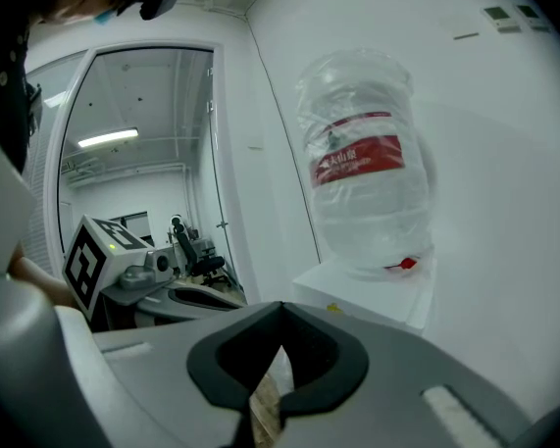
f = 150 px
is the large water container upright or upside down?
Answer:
upside down
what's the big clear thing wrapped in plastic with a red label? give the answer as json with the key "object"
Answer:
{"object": "water jug"}
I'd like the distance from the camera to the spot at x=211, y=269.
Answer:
210.8 centimeters
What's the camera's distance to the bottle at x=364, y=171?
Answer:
20.2 centimeters
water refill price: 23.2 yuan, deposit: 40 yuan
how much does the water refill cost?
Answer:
23.2 yuan
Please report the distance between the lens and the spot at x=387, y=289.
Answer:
21.2 centimeters
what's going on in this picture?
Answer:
a gripper's-eye view of a white room with a big water jug against the wall, a boxy device with black and white markers on the left, and a doorway showing an office chair in the space beyond.
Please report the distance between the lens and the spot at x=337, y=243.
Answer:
28.6 centimeters
